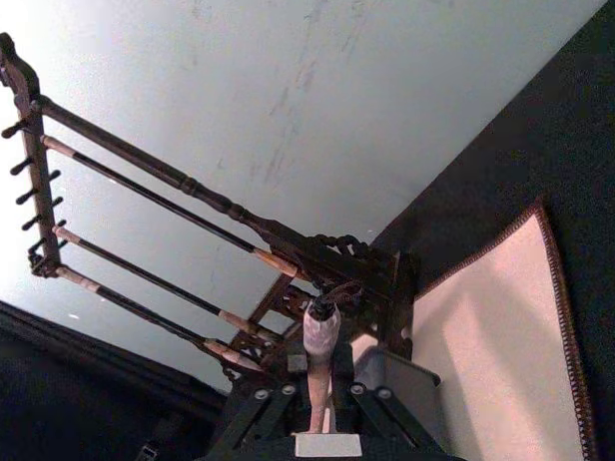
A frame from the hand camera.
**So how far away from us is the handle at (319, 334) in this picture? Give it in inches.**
5.7

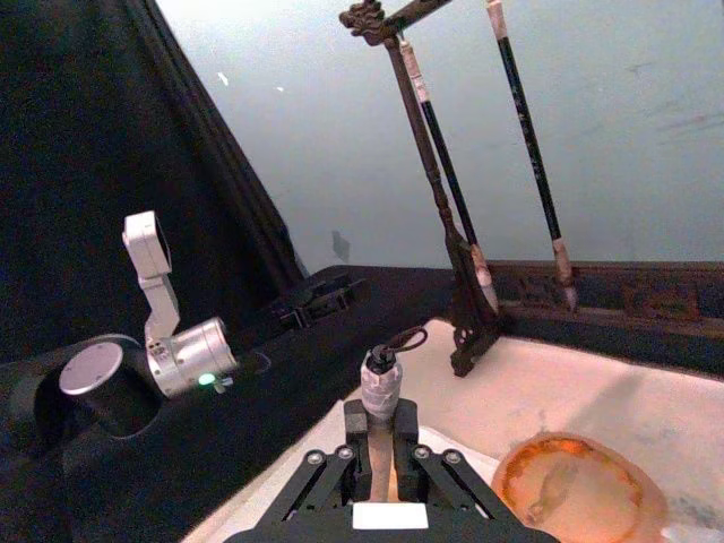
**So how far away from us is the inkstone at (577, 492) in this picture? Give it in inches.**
11.4

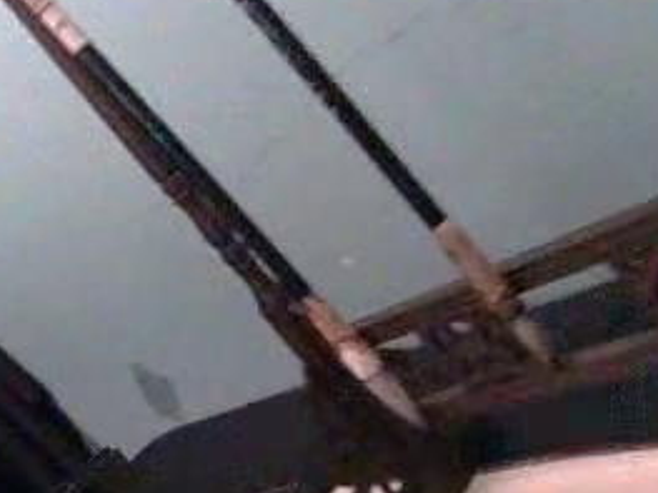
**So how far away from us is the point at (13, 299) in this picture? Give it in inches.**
37.6

